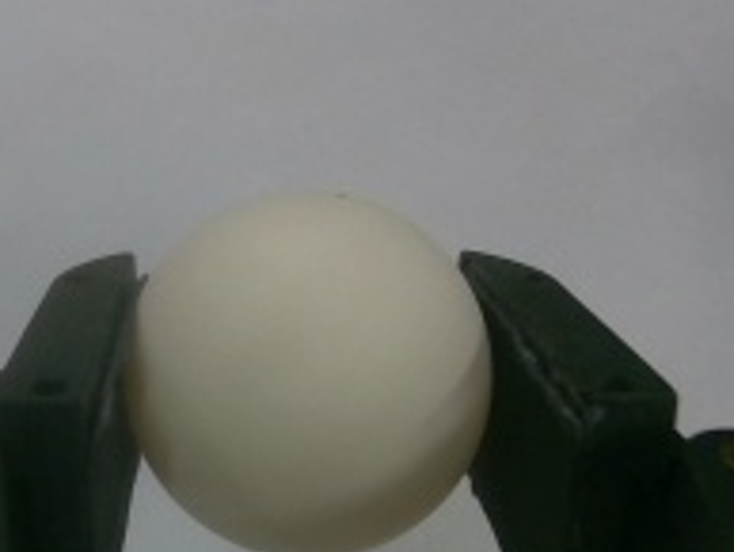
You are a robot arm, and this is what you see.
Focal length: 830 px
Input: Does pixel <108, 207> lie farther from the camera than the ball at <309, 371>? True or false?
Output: true
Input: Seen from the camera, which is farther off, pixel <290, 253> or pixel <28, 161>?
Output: pixel <28, 161>
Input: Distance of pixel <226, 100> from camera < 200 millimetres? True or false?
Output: false
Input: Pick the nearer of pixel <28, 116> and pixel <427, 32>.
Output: pixel <28, 116>
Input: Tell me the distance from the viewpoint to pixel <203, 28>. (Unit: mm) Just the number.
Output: 302
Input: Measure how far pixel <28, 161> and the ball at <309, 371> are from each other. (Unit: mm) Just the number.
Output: 207
